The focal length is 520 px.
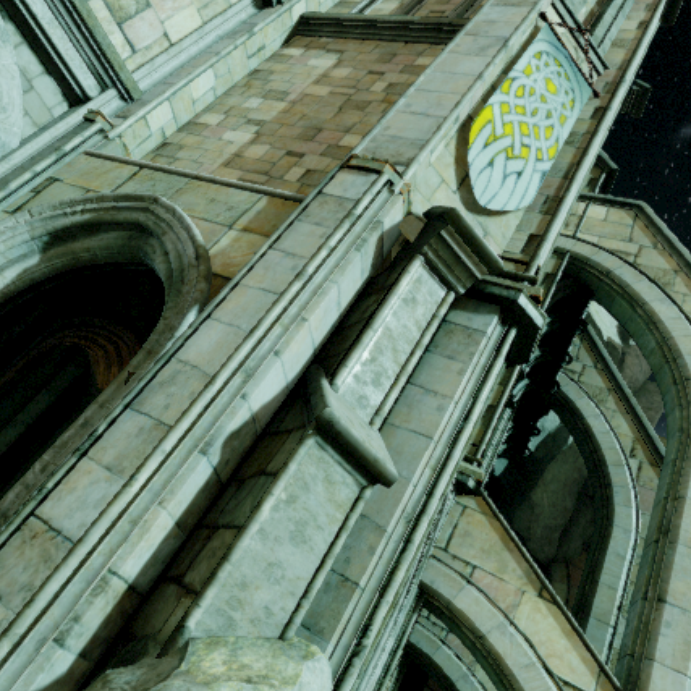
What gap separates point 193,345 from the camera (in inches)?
159

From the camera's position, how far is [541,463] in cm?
1870

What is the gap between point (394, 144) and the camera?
6.08 metres

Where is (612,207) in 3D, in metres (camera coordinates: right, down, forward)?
(6.40, -3.28, 13.85)

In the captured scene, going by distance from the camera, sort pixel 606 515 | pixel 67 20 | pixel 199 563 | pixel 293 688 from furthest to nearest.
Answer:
pixel 606 515 → pixel 67 20 → pixel 199 563 → pixel 293 688

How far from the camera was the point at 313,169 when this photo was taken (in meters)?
6.91

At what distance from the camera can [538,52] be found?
8141mm

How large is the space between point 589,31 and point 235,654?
11.4 metres

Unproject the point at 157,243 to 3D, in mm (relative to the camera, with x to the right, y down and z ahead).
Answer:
(-2059, -1090, 5507)

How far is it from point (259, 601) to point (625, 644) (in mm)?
6905

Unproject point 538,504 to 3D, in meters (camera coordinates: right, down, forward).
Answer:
(6.30, 5.37, 17.82)

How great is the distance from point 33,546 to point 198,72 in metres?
7.41

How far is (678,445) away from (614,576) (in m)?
4.15

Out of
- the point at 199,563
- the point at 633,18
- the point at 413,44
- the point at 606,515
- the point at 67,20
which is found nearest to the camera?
the point at 199,563

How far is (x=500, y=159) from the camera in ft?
22.6

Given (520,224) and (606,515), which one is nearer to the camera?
(520,224)

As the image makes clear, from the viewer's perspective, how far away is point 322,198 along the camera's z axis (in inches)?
207

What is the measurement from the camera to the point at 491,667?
24.0 ft

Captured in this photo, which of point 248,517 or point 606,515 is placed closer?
point 248,517

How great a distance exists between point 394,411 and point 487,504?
4683 mm

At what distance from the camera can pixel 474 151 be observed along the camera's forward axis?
21.7ft

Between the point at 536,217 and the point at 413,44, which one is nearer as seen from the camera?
the point at 536,217

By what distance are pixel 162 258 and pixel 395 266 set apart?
2435mm
